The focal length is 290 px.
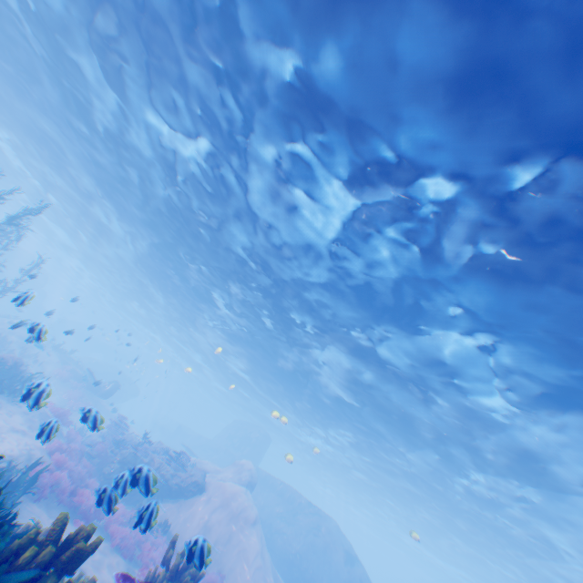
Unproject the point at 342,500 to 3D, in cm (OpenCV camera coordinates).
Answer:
(959, 3965, 5528)

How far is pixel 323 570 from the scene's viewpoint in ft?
68.2

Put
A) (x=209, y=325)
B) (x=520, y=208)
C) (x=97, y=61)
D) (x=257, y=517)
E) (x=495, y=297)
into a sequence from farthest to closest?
(x=209, y=325), (x=257, y=517), (x=97, y=61), (x=495, y=297), (x=520, y=208)

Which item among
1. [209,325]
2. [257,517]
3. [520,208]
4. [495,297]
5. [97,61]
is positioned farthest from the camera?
[209,325]

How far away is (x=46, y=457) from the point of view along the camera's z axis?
39.2 ft

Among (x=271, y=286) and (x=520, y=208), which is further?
(x=271, y=286)

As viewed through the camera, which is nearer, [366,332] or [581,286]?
[581,286]

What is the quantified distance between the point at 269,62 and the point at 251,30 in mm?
881

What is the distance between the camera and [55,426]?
589cm

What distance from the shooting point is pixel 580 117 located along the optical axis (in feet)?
19.9

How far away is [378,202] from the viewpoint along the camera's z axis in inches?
389

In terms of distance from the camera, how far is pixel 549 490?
51.4 ft

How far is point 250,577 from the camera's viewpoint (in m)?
13.9

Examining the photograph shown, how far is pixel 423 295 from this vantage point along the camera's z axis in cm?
1150

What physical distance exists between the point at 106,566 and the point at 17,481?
3.98m

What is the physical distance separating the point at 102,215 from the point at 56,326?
34.2 m

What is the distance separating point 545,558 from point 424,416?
678 inches

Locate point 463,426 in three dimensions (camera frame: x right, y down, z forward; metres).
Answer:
(9.50, 7.48, 16.12)

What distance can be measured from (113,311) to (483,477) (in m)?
58.6

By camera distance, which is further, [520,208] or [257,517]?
[257,517]

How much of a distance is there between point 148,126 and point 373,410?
2195 cm

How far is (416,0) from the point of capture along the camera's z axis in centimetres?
623

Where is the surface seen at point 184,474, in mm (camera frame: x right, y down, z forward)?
(-6282, 10720, 17109)
